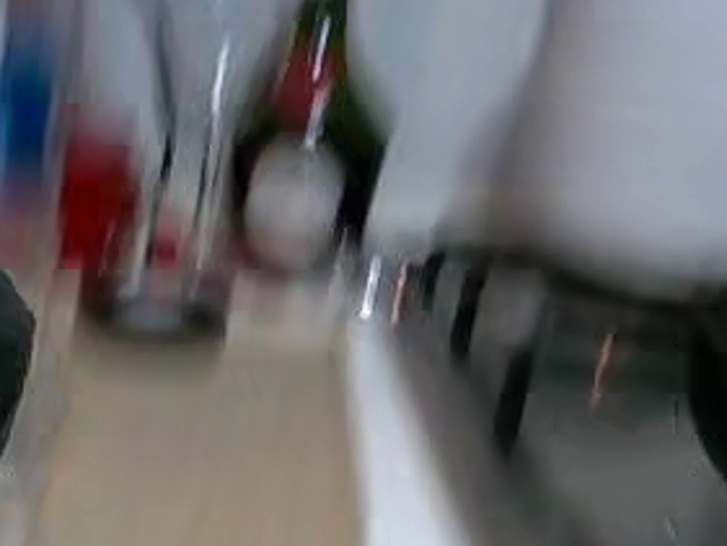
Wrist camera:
Is it pixel x=190, y=366 or pixel x=184, y=203 that's farther from the camera? Reply in plain English. -> In terms of distance to the camera, between pixel x=190, y=366 and pixel x=184, y=203 the larger belongs to pixel x=184, y=203.
From this vantage point, how far off is pixel x=130, y=542 in mm? Reply in plain English. -> Pixel x=130, y=542 is at a depth of 281 millimeters.
distance pixel x=190, y=366 and pixel x=324, y=464
[mm] Reply in plain English. -> The estimated distance from pixel x=324, y=464 to pixel x=190, y=366 is 91 millimeters.
Distance from pixel x=104, y=324 to pixel x=130, y=542 in mm? Reply in plain English. -> Measured point to point, pixel x=130, y=542 and pixel x=104, y=324 are 164 millimeters apart.
